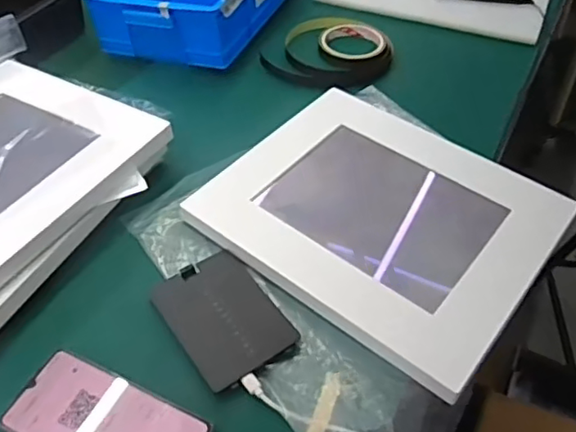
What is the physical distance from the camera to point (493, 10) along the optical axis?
828 millimetres

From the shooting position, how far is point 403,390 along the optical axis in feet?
1.58

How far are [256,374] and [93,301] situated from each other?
0.536 ft

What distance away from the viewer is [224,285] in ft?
1.76

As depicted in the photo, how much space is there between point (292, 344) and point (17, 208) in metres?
0.27

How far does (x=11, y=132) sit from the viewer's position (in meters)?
0.62

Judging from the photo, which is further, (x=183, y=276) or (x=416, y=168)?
(x=416, y=168)

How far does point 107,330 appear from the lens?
52.0 cm

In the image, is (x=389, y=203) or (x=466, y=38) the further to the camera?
(x=466, y=38)

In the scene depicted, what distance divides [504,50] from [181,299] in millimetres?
567

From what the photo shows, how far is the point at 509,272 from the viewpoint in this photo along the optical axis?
1.691 ft

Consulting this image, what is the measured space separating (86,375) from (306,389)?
0.17 metres

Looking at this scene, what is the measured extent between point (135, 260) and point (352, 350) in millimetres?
217

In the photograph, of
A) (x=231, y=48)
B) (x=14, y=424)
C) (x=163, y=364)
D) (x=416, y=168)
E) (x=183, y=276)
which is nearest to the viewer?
(x=14, y=424)

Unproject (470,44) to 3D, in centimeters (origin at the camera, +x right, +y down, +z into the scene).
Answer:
(25.3, -23.8, 81.8)

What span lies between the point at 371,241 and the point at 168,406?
0.765 feet

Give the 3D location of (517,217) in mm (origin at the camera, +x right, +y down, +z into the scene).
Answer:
(217, 1, 565)

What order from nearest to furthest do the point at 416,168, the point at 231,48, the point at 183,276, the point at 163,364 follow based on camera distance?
the point at 163,364 < the point at 183,276 < the point at 416,168 < the point at 231,48

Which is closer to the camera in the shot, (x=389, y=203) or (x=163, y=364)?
(x=163, y=364)

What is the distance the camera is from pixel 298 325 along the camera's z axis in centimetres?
51.4

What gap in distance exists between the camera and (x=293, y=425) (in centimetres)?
45.5

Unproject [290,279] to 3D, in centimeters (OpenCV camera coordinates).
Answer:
(0.3, 5.6, 53.9)

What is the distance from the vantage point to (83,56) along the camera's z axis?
81.8 cm
